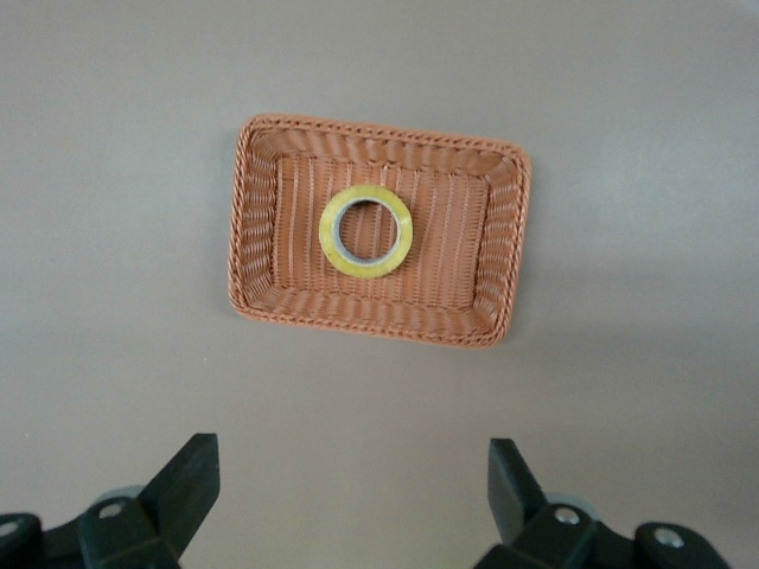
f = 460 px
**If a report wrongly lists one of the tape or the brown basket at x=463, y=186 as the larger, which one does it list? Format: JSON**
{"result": "the tape"}

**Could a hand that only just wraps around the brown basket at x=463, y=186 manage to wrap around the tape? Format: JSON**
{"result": "yes"}

